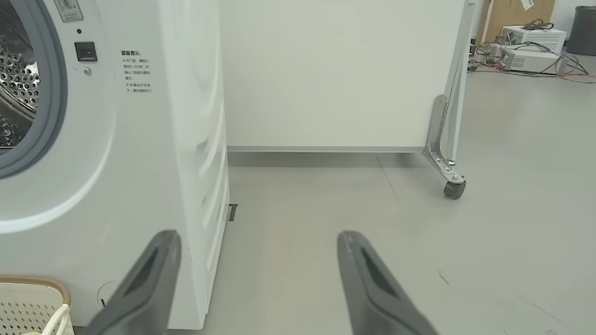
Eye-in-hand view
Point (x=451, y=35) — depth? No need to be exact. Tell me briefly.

About 111 cm.

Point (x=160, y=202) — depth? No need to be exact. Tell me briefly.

About 50 cm.

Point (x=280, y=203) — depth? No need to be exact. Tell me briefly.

About 106 cm.

